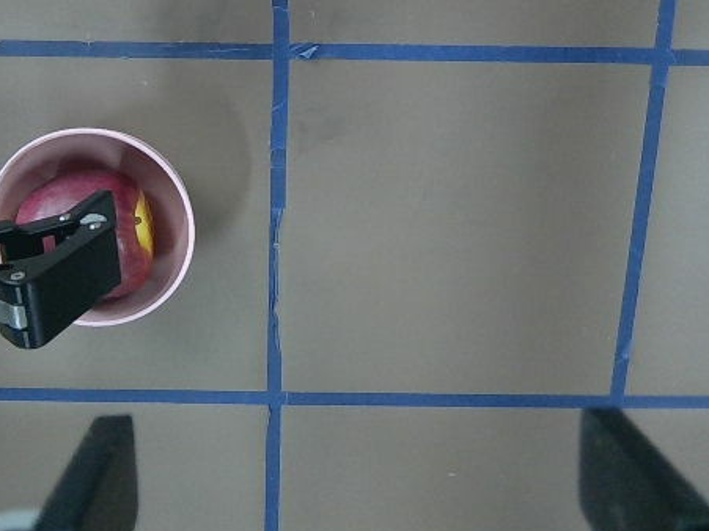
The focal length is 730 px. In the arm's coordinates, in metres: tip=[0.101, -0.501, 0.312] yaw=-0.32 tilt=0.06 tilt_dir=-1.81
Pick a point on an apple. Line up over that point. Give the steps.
Apple: pixel (52, 198)
Going straight down, the gripper lands at: (318, 179)
Gap right in the picture ≈ -0.153 m
Gap up in the picture ≈ 0.003 m
Picture right, in the arm's axes = (cos(yaw), sin(yaw)) = (cos(-0.32), sin(-0.32)) = (0.949, -0.315)
Picture up, in the arm's axes = (-sin(yaw), cos(yaw)) = (0.315, 0.949)
Move = gap right * picture right + gap up * picture up = -0.153 * (0.949, -0.315) + 0.003 * (0.315, 0.949) = (-0.144, 0.051) m
New position = tip + move = (0.101, -0.501) + (-0.144, 0.051) = (-0.043, -0.450) m
Distance to move = sqrt((-0.144)^2 + 0.051^2) = 0.153 m
Lined up before moving (within 0.02 m)? 0.153 >= 0.02, so no
